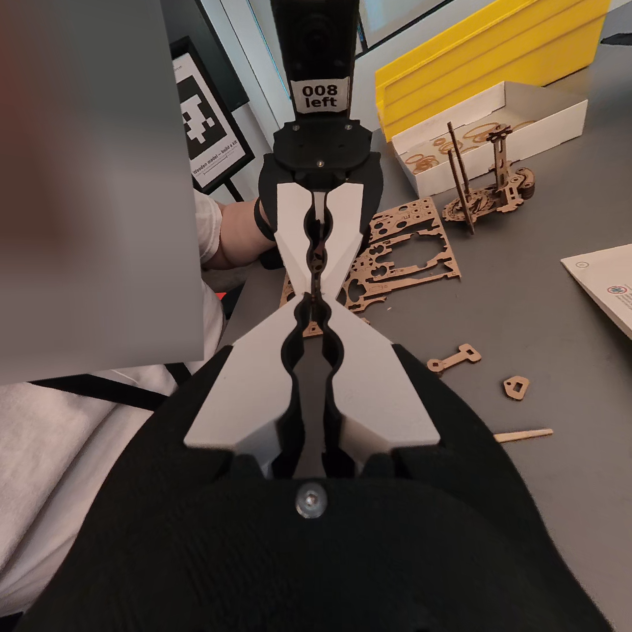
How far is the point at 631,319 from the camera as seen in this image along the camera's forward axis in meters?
0.146

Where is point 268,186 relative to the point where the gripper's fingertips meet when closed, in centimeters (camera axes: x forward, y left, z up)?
(3.9, 3.3, 8.1)

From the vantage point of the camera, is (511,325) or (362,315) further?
(362,315)

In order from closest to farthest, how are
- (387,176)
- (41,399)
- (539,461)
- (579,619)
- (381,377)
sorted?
1. (579,619)
2. (381,377)
3. (539,461)
4. (41,399)
5. (387,176)

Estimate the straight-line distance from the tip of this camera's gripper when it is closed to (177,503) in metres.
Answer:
0.117

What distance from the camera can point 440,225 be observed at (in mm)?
272

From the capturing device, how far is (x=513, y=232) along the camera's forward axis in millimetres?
237

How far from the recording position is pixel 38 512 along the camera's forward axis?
0.171 meters

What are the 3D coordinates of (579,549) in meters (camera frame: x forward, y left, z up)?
(0.109, -0.109, -0.096)

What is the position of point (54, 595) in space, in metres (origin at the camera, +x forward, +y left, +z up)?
(0.043, 0.042, -0.045)

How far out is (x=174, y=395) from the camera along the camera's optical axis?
0.251 ft

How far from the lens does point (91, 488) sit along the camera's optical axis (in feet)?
0.650

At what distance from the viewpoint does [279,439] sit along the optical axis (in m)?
0.071

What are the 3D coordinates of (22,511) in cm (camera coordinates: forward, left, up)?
(16.2, 18.0, -12.0)

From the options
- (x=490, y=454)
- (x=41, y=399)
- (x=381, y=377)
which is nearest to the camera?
(x=490, y=454)

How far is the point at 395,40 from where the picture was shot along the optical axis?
2041 millimetres

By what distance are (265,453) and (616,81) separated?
1.822 ft

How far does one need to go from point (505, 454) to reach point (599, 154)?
0.353 meters

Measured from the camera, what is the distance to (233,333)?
1.077ft

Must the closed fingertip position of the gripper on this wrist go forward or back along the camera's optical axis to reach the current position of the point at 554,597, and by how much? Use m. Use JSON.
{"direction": "back", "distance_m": 0.111}

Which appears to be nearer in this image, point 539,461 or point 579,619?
point 579,619

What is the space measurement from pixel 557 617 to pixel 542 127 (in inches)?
15.65

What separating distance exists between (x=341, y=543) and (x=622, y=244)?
0.269 meters

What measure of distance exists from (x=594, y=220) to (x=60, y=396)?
0.426 m

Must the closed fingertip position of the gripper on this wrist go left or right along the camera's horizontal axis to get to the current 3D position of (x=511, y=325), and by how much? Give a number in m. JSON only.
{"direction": "right", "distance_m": 0.137}

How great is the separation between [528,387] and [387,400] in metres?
0.131

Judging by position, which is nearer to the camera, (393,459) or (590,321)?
(393,459)
